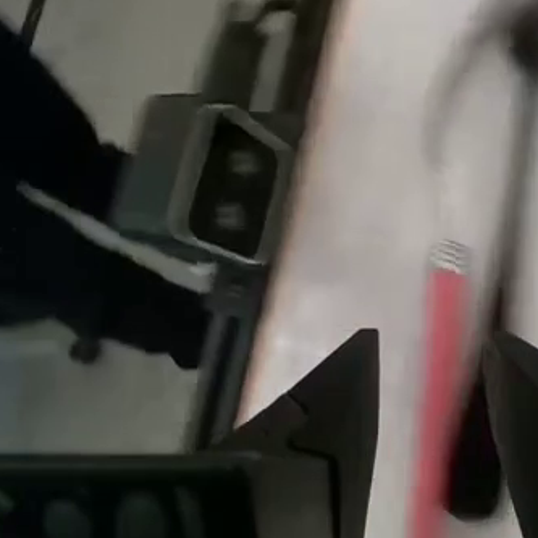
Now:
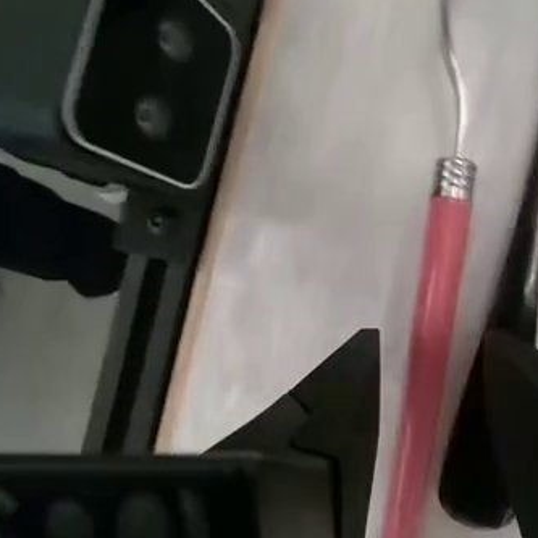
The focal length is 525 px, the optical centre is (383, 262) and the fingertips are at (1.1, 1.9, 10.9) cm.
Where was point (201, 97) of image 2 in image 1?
[263, 199]
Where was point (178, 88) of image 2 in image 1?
[247, 194]
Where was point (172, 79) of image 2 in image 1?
[245, 190]
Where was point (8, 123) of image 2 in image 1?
[141, 225]
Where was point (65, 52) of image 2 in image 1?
[174, 179]
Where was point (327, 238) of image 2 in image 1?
[355, 299]
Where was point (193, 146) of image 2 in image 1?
[256, 233]
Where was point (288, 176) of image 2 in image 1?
[325, 255]
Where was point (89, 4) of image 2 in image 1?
[189, 148]
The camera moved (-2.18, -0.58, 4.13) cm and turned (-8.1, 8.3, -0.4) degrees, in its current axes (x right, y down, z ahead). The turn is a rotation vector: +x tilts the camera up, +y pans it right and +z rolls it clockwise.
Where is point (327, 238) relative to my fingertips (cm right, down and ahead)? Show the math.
In image 1: (355, 299)
Lens distortion: small
Corrected for the turn = (355, 299) rotated by (8.1, -8.3, 0.4) degrees = (277, 224)
Disparity in x = 277 - 327 = -50 px
Pixels from centre = 277 - 383 = -106 px
Depth = (focal length * move right - pixels from centre * move ahead) / disparity = (525 * (-2.18) - (-106) * 4.13) / (-50) = (-1144.5 - (-437.78)) / (-50) = -706.72 / (-50) = 14.1 cm
Right of the camera = (x - centre x) * depth / focal length = (327 - 383) * 14.1 / 525 = -1.5 cm
Down from the camera = (y - centre y) * depth / focal length = (238 - 262) * 14.1 / 525 = -0.6 cm
From the fingertips = (right, down, depth) - fingertips = (-1.5, -0.6, 14.1) - (1.1, 1.9, 10.9) = (-2.6, -2.5, 3.2) cm
If I closed now, would that point be between the fingertips? no
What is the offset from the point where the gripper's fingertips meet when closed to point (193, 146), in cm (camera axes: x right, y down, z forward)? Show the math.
In image 1: (256, 233)
Lens distortion: small, but the shift is too small to rely on once the turn is undone
Depth by eye: about 12.5 cm
Right of the camera = (x - centre x) * depth / focal length = (193 - 383) * 12.5 / 525 = -4.5 cm
Down from the camera = (y - centre y) * depth / focal length = (146 - 262) * 12.5 / 525 = -2.8 cm
From the fingertips = (right, down, depth) - fingertips = (-4.5, -2.8, 12.5) - (1.1, 1.9, 10.9) = (-5.6, -4.7, 1.6) cm
If I closed now, would that point be between the fingertips? no
